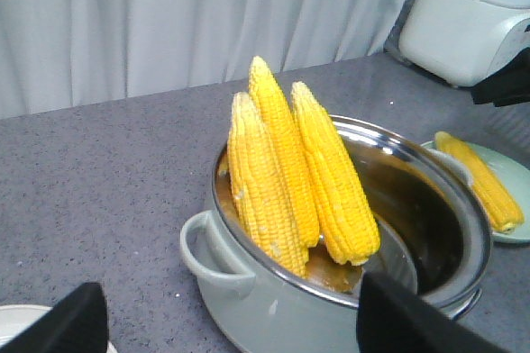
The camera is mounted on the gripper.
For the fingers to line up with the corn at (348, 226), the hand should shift 11.2 cm to the right.
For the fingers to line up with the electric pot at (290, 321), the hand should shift 4.6 cm to the right.
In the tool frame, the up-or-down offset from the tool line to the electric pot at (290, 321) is 13.6 cm down.
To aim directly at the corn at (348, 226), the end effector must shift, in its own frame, down.
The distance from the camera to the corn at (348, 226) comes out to 41.4 cm.
